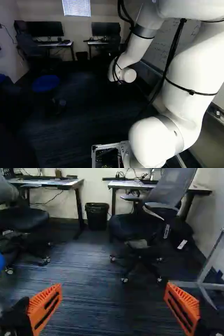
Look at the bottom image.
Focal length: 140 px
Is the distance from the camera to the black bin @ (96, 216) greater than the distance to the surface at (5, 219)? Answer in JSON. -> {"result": true}
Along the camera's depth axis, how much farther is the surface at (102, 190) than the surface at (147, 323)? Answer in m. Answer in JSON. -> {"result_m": 1.16}
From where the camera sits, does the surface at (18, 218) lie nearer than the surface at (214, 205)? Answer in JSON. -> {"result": true}
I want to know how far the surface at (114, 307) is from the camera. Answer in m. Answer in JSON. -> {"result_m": 1.13}
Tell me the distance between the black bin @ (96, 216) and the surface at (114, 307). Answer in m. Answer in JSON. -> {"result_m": 1.50}
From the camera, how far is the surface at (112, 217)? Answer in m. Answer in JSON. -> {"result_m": 1.37}
